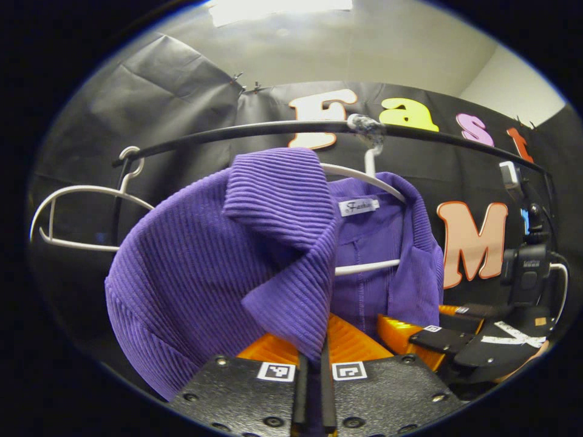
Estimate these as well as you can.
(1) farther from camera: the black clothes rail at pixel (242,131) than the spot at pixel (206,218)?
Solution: Yes.
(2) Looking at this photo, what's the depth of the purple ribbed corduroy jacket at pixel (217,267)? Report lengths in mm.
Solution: 97 mm.
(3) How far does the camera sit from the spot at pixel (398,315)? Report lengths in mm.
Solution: 154 mm.
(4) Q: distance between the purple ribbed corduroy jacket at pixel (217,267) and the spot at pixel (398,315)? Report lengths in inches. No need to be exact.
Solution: 7 in.
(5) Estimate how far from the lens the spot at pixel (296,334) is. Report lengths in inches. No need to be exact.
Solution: 3 in.
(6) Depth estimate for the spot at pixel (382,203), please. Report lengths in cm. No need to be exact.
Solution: 19 cm.
